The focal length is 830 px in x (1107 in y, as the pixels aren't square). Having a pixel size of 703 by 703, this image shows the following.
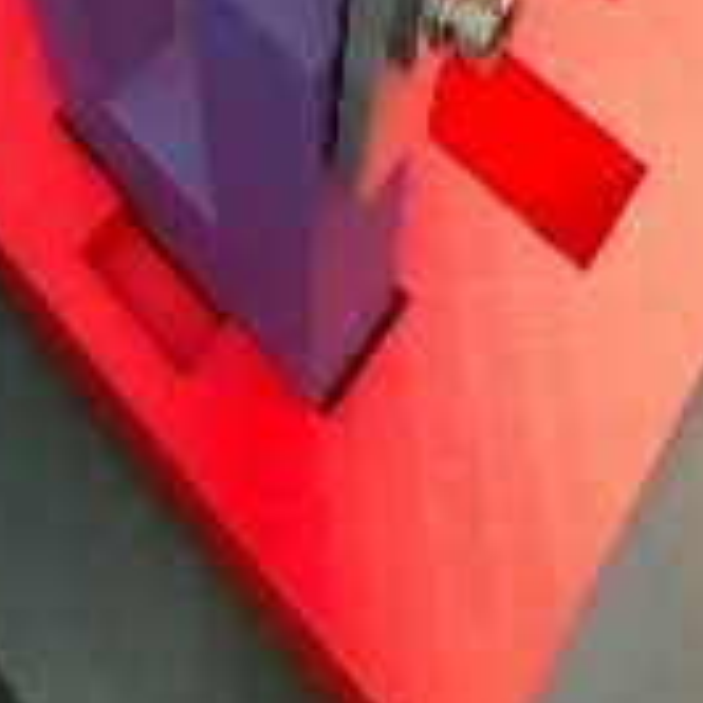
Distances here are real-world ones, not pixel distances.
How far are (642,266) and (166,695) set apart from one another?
154 millimetres

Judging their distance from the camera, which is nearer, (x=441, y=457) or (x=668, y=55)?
(x=441, y=457)

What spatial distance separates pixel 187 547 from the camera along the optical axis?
0.245 metres

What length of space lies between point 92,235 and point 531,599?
12.8cm

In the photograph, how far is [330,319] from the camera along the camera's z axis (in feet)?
0.613

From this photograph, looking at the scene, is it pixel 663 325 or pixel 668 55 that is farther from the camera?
pixel 668 55

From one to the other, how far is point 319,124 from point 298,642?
0.374 feet

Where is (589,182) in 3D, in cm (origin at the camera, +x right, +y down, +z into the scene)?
(7.1, -3.9, 25.6)

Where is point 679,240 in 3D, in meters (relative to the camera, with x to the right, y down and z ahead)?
(0.086, -0.023, 0.229)

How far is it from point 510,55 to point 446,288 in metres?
0.064

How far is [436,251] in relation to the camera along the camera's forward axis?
0.223 meters

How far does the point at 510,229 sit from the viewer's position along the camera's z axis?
0.742 feet

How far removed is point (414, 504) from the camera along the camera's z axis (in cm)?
20.0

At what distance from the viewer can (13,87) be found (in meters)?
0.229

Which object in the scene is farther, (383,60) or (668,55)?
(668,55)

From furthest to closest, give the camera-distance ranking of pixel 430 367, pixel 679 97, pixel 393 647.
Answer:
pixel 679 97
pixel 430 367
pixel 393 647

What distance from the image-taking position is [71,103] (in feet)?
0.694

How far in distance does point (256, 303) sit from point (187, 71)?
0.163 feet

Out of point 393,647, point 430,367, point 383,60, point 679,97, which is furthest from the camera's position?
point 679,97

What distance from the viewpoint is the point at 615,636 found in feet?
0.816

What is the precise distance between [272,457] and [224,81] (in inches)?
3.09

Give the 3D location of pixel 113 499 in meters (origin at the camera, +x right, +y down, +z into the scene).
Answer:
(-0.072, 0.033, 0.247)

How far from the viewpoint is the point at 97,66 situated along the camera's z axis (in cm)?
18.8
